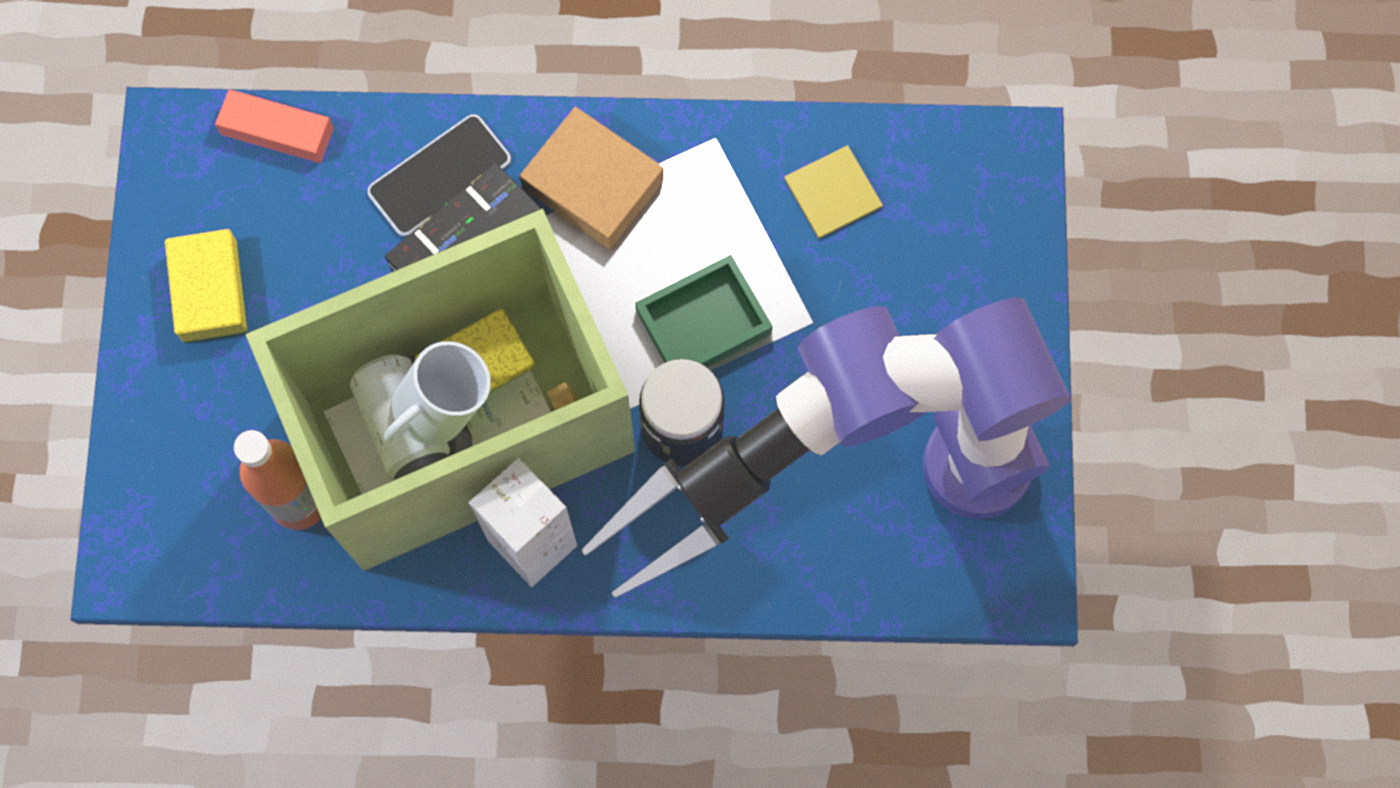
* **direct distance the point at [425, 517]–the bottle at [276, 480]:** 0.15 m
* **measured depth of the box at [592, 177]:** 2.11 m
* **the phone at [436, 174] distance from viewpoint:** 2.15 m
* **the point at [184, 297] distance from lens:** 2.08 m
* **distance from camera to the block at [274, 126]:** 2.14 m
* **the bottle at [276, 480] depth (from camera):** 1.90 m
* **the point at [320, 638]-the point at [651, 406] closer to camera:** The point at [651, 406]
